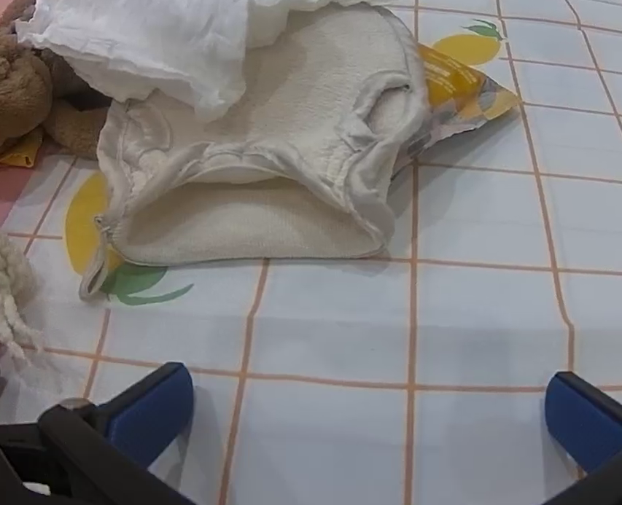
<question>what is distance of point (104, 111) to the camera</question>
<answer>21.8 centimeters.</answer>
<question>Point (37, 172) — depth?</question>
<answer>22.2 centimeters.</answer>
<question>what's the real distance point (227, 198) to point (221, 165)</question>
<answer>1.2 centimeters.</answer>
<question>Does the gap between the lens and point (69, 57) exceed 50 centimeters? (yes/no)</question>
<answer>No.</answer>
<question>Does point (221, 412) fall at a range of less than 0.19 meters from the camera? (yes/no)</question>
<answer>Yes.</answer>
